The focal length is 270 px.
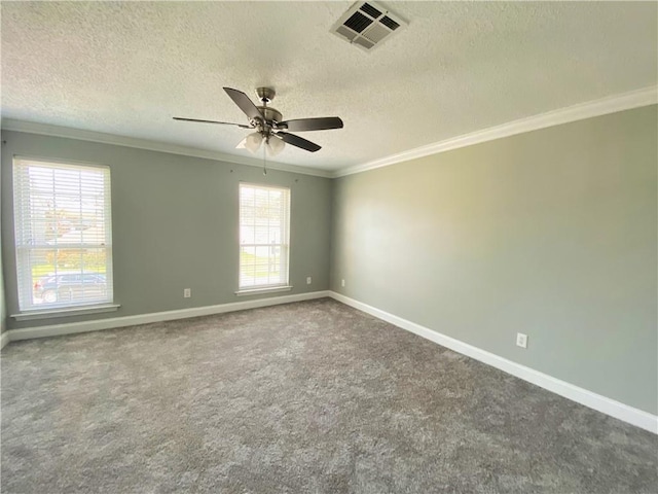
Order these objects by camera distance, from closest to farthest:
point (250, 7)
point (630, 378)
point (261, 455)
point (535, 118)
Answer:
point (250, 7)
point (261, 455)
point (630, 378)
point (535, 118)

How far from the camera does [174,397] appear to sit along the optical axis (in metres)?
2.11

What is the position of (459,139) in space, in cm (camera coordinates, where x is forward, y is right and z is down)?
(297, 143, -118)

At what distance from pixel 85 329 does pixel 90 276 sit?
65 centimetres

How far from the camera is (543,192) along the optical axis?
2406 mm

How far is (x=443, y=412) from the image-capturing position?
203 cm

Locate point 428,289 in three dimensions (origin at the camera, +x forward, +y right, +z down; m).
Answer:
(3.40, 1.25, 0.54)

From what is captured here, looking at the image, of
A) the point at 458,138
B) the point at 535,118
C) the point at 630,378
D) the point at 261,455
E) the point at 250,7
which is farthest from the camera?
the point at 458,138

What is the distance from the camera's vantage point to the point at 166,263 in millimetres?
3707

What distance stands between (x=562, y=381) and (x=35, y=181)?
5.61m

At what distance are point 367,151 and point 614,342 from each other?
9.98ft

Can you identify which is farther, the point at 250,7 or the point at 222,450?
the point at 222,450

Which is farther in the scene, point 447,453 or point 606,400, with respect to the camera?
point 606,400

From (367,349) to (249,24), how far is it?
9.67 feet

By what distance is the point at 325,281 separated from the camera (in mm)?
5191

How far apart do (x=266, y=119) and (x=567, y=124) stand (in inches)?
97.5

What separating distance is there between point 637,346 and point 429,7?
265 centimetres

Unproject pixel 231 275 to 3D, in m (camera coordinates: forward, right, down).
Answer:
(4.21, -1.52, 0.44)

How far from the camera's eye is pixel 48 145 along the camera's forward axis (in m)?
3.00

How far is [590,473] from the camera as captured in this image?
1550mm

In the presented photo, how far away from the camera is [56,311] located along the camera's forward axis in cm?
312

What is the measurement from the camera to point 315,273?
16.6 feet

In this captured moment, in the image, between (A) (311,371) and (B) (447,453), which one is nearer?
(B) (447,453)
